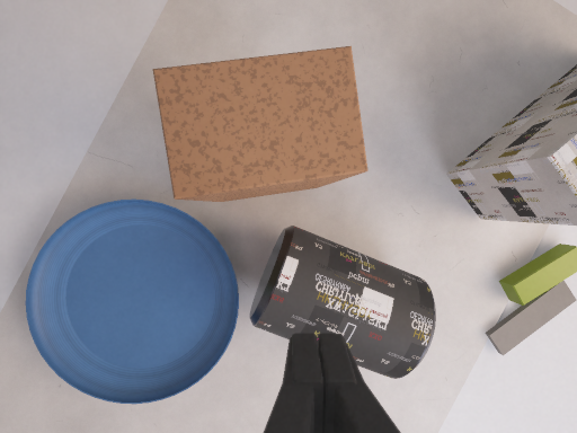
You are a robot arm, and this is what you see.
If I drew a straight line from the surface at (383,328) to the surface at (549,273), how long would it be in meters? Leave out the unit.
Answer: 0.173
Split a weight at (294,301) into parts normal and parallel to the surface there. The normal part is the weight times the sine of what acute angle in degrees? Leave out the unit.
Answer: 85
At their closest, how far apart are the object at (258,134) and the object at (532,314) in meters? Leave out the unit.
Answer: 0.194
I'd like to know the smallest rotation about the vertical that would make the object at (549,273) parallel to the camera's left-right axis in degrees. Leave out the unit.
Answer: 30
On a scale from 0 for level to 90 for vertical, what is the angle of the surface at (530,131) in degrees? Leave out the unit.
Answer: 90
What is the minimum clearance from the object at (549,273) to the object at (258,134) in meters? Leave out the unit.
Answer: 0.178
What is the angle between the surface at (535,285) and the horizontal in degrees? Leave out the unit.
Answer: 0
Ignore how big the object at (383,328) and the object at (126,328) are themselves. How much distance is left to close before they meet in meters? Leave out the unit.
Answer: 0.011
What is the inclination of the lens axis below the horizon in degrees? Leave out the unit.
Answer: 85
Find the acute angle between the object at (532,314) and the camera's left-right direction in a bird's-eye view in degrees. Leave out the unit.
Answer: 35
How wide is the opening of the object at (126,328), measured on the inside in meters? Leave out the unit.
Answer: 0.152
